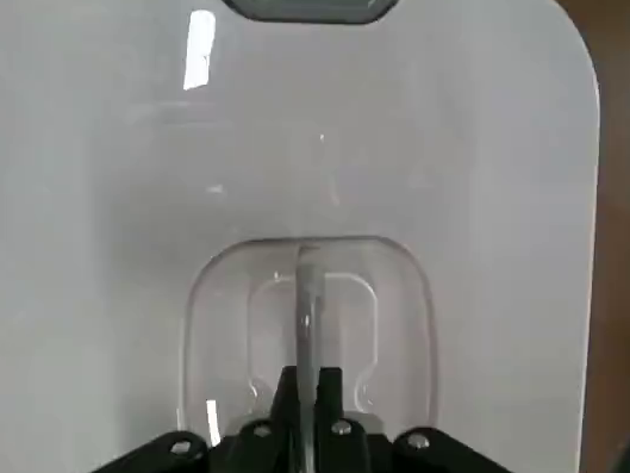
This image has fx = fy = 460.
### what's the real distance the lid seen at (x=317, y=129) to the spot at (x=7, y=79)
Roughly 96 mm

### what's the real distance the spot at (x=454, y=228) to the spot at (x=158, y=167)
Roughly 105 mm

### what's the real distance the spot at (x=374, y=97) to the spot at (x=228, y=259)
Roughly 75 mm

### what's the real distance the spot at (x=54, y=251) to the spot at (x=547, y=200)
Roughly 175 mm

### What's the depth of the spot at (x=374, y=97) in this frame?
Roughly 157 mm

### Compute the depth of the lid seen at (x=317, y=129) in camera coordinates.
Roughly 157 mm

